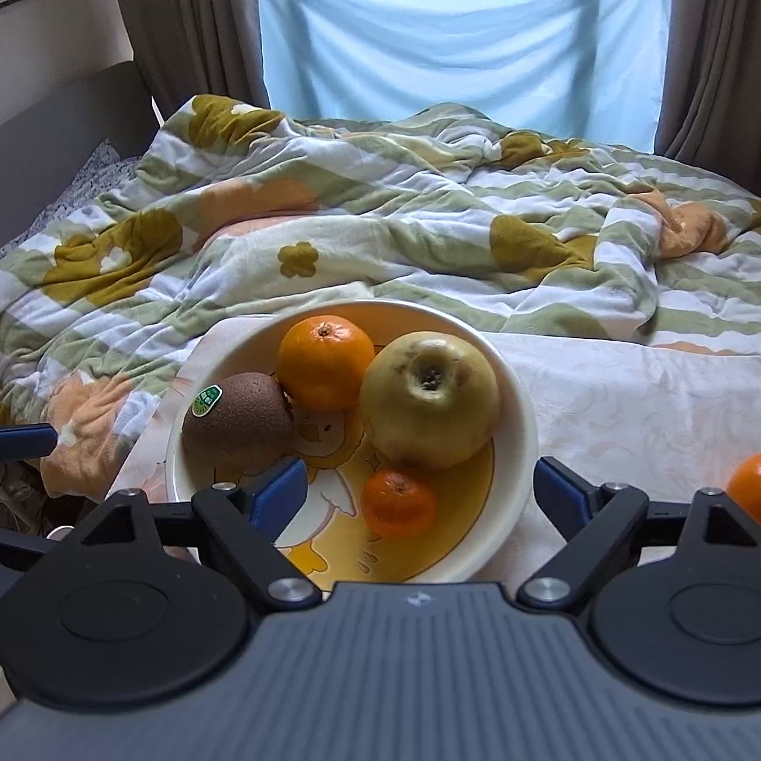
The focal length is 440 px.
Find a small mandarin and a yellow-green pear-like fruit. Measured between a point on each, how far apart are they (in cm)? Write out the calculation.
Small mandarin: pixel (398, 501), depth ~ 18.8 cm
Yellow-green pear-like fruit: pixel (430, 400), depth ~ 19.3 cm
Gap in the image plane ~ 4.7 cm
Depth gap = 19.3 - 18.8 = 0.5 cm
Total distance = sqrt(gap in the image plane**2 + depth gap**2) = sqrt(4.7**2 + 0.5**2) = 4.7 cm
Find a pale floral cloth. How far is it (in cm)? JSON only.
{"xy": [647, 397], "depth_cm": 25.4}
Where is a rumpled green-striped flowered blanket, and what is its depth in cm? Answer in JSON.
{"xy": [353, 235], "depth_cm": 65.0}
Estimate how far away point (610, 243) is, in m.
0.596
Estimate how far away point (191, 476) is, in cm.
20.6
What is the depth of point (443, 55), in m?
1.106
